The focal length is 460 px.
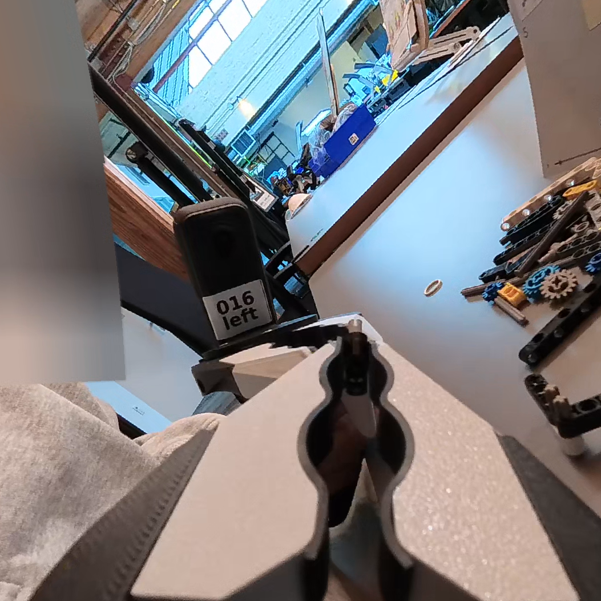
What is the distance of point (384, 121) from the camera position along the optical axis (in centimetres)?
197.9

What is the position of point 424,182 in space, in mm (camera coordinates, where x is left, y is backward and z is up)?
(-184, -685, 157)

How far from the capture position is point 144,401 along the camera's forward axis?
4069mm

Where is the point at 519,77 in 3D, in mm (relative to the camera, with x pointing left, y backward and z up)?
(-323, -700, 309)

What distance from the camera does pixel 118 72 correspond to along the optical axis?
5.849m

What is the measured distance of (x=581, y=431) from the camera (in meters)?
0.138

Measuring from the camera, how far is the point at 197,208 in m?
0.283

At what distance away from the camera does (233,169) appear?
1.746 meters

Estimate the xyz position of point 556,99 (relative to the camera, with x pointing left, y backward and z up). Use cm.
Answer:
(-17.7, -32.4, 13.2)

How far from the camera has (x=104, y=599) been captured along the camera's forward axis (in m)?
0.061

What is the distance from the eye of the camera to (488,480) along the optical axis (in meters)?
0.074

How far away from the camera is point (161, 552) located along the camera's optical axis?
0.067 metres
